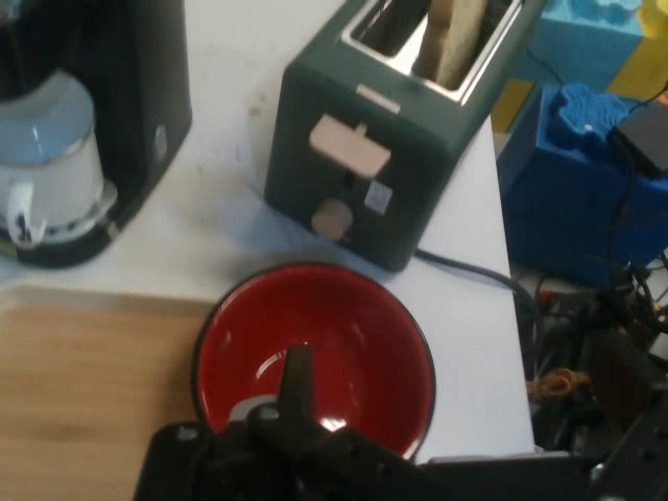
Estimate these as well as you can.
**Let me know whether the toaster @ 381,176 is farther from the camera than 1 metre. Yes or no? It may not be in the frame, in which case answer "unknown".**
No.

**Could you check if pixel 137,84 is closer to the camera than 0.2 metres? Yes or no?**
No.

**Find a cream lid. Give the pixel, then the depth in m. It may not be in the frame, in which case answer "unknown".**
unknown

